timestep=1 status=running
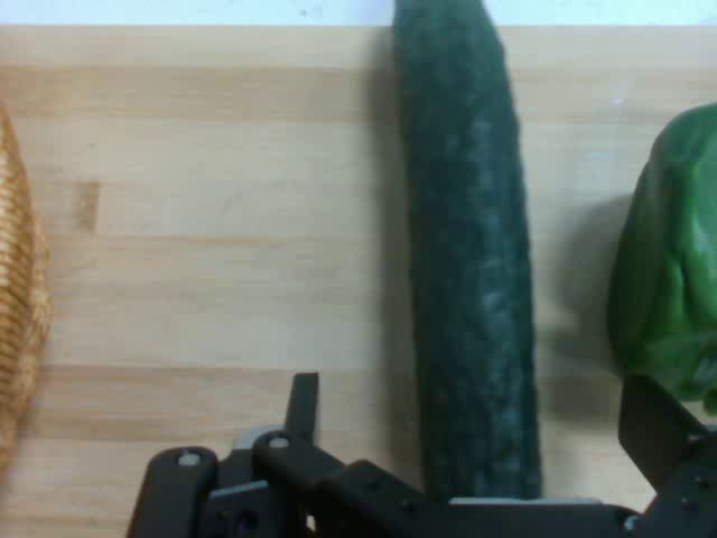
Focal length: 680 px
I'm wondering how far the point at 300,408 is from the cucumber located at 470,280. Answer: 7.0 centimetres
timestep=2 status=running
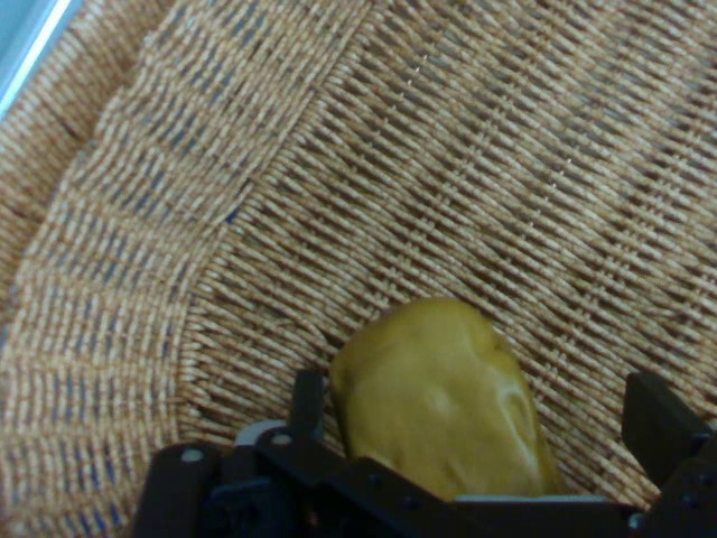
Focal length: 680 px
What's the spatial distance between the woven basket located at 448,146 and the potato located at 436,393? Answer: 9.9 centimetres
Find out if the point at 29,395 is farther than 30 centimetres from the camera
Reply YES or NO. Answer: NO
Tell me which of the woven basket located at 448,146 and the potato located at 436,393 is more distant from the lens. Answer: The woven basket
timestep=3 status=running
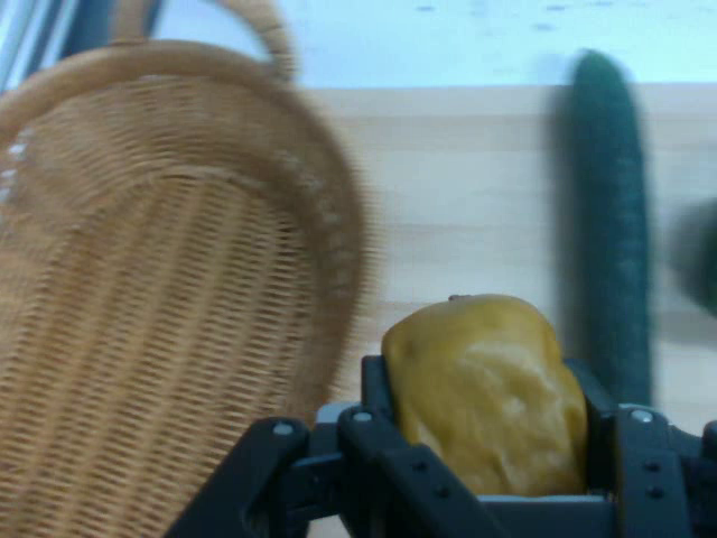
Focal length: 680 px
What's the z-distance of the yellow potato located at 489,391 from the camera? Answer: 14.7 centimetres
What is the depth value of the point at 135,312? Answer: 40.5 centimetres
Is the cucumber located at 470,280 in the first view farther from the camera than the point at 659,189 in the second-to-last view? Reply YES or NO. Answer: NO
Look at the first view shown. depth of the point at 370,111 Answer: 25.6 centimetres
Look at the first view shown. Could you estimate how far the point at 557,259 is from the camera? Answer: 23.5 centimetres
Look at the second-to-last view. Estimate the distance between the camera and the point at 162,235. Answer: 23.5 centimetres
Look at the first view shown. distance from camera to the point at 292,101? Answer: 25.9 centimetres
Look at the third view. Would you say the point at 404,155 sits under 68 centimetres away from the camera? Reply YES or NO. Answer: YES
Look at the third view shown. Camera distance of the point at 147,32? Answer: 37.6 centimetres
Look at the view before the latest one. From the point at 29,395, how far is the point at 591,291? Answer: 17.9 centimetres
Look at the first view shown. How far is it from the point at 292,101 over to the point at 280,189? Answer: 3.6 centimetres
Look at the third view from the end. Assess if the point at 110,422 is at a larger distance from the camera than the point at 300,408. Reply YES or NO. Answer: YES
